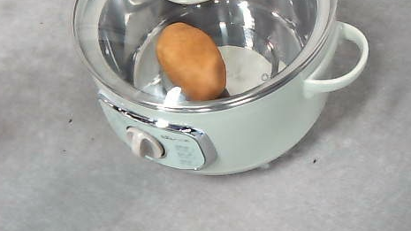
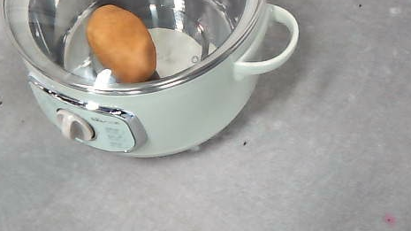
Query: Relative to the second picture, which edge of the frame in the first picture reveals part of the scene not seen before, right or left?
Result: left
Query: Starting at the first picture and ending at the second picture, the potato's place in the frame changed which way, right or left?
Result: left
